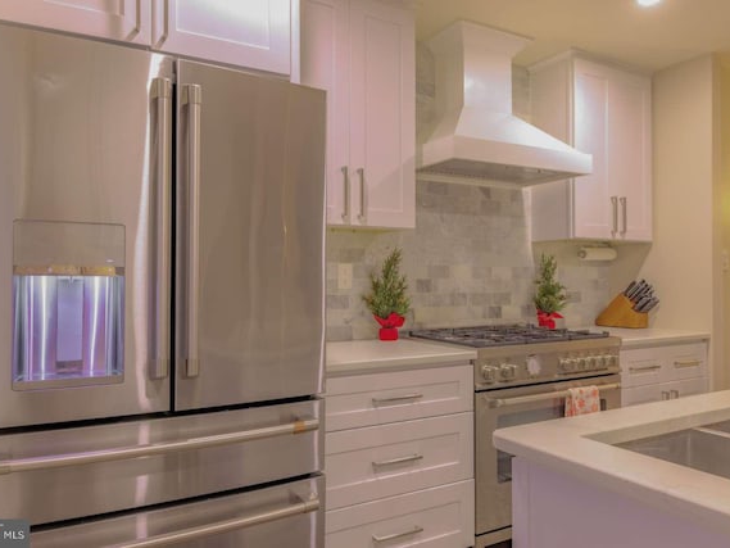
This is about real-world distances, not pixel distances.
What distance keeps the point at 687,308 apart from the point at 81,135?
3299 mm

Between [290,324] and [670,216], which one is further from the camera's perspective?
[670,216]

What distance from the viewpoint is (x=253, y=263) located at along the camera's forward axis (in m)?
1.58

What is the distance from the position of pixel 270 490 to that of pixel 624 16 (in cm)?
269

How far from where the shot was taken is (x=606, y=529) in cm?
89

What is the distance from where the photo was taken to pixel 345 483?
1988 millimetres

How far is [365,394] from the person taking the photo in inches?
80.2

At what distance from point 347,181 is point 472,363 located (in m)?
0.92

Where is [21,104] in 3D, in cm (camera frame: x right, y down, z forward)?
(-82, -40, 131)

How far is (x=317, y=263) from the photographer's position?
1702mm

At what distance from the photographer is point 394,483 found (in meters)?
2.10

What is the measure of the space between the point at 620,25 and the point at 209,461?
2809mm

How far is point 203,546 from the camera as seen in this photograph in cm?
151

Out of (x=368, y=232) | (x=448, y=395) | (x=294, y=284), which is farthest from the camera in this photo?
(x=368, y=232)

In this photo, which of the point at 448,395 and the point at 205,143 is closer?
the point at 205,143

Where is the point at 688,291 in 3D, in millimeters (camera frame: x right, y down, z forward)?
(1898, 105, 3325)

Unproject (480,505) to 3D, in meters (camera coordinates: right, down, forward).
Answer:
(0.47, 0.94, 2.29)

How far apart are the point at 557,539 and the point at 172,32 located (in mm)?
1647

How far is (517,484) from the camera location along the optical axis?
1054 mm

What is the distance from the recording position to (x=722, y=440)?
1090mm

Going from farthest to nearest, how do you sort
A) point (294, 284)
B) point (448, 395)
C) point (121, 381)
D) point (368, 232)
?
point (368, 232) > point (448, 395) > point (294, 284) > point (121, 381)

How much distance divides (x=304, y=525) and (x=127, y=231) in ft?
3.29

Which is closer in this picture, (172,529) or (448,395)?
(172,529)
